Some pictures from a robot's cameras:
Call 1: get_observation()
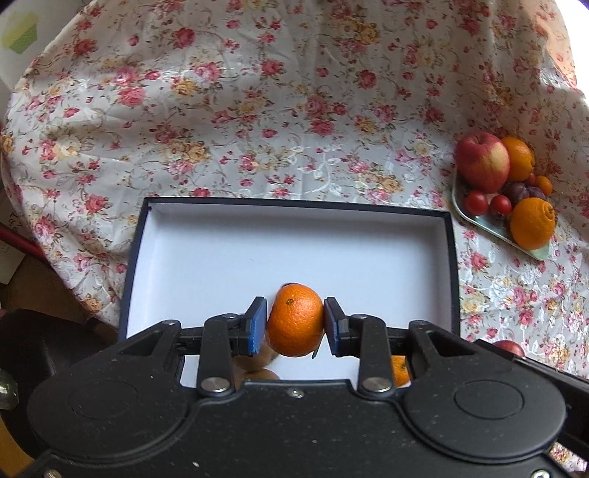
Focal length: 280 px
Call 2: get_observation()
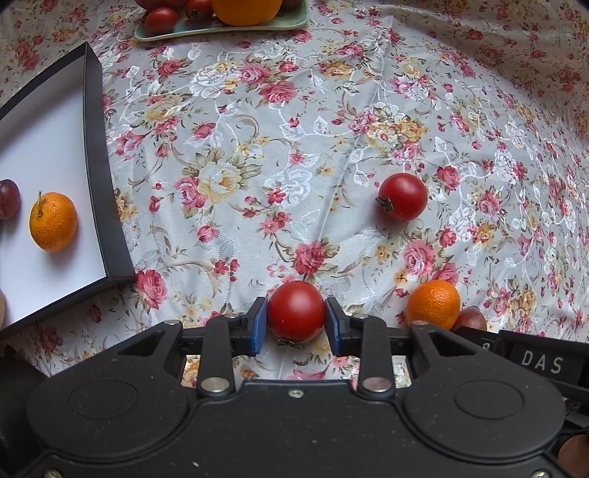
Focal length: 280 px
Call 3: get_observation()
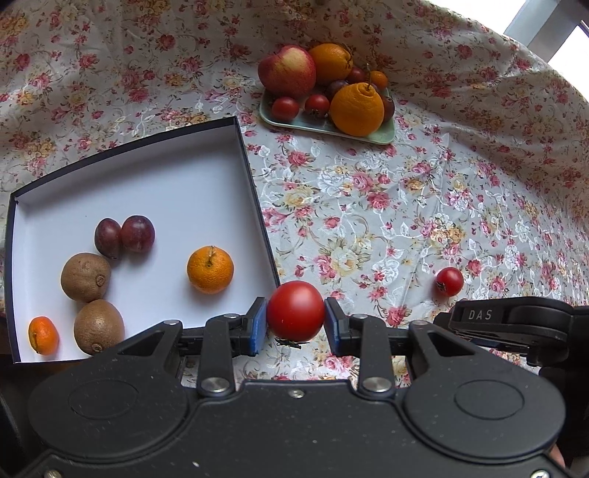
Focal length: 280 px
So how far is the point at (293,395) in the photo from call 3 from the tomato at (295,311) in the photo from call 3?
approx 0.08 meters
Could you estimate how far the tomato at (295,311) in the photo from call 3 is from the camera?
Approximately 0.13 meters.
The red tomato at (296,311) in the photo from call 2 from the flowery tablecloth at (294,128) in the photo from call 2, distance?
It's about 0.13 meters.
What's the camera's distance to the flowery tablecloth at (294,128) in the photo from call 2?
Somewhere near 0.19 meters.
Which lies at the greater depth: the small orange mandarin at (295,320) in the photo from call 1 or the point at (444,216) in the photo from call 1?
I think the point at (444,216) in the photo from call 1.
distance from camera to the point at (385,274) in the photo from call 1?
About 0.27 meters from the camera.
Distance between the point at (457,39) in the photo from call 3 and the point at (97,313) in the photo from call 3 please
Around 0.56 meters, point to point.
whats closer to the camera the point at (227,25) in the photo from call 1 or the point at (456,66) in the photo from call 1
The point at (227,25) in the photo from call 1, by the look of it.
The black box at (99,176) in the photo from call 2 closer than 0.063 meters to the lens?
No.
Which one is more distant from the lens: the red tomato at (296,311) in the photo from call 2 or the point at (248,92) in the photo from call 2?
The point at (248,92) in the photo from call 2, by depth.
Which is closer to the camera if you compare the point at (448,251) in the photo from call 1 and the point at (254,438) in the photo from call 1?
The point at (254,438) in the photo from call 1, it seems.
